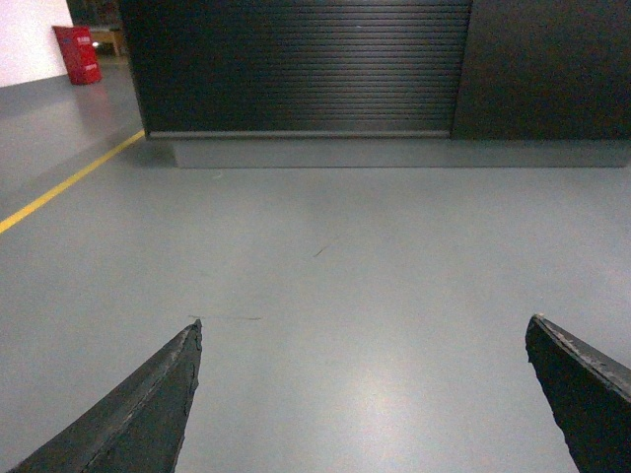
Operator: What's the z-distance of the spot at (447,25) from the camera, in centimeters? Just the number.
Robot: 151.4
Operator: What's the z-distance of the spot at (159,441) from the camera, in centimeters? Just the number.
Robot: 7.9
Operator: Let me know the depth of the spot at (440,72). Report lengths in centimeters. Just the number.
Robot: 158.7
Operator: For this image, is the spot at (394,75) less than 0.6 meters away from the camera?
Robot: No.
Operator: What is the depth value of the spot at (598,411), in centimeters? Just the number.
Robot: 7.4
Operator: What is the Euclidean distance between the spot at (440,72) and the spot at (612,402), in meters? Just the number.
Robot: 1.729
